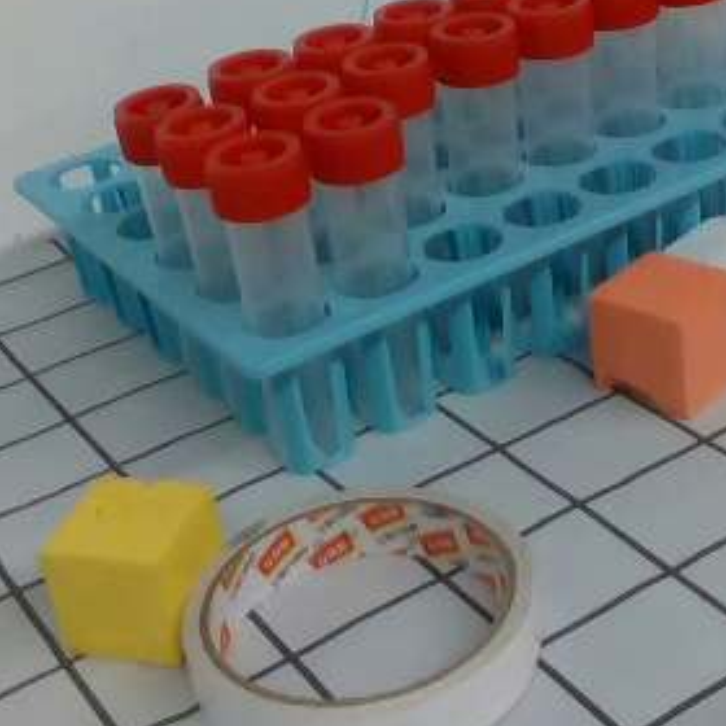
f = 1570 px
Prompt: To slide the yellow cube located at (133, 545) away from the centre of the photo, which side of it should you push on, right or left?
Response: Right.

Prompt: Dragging the blue rack located at (514, 260) to the left in the image: away from the centre or toward the centre?
Response: Toward the centre.

Prompt: If you swept your gaze across the photo from one side edge to the other, which edge, right or left, should you start from to reach the red cap located at (138, 112) as late as possible?
Response: Right.

Prompt: Suppose the yellow cube located at (133, 545) moved straight down the image without any sideways drift. Would it end up in the right half of the frame?
Response: No.

